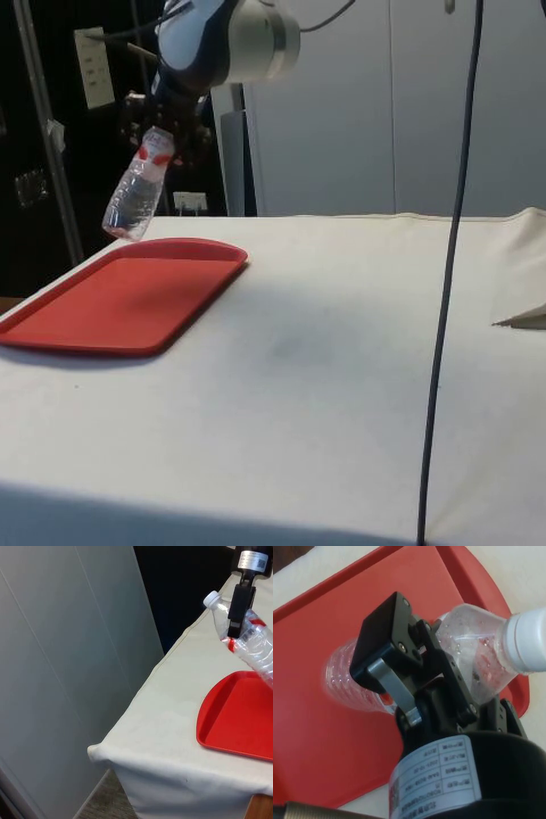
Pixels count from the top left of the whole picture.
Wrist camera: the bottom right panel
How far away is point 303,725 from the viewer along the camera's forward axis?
45.3cm

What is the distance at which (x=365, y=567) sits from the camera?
43.1 centimetres

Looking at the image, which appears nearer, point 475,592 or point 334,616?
point 475,592

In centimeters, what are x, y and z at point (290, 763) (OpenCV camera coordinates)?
(-15.9, 10.7, 45.8)

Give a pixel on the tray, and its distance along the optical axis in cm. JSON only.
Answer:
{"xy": [286, 665], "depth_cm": 44.9}

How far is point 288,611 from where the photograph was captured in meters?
0.440

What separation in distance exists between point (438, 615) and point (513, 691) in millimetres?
130

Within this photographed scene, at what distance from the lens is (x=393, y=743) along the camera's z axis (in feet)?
1.459

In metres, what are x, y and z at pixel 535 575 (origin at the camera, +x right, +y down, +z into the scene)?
(0.148, -0.126, 0.417)

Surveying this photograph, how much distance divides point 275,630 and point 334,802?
9.35 inches

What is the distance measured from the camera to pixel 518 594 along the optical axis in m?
0.421

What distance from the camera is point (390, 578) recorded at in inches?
16.95

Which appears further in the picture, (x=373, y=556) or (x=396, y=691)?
(x=373, y=556)

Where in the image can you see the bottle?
(491, 654)

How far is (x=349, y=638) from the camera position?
44.0 centimetres

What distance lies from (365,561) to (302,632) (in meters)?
0.119

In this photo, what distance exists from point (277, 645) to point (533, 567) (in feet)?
1.082

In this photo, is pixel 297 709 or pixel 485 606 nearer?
pixel 485 606

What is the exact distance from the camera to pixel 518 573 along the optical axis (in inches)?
16.51
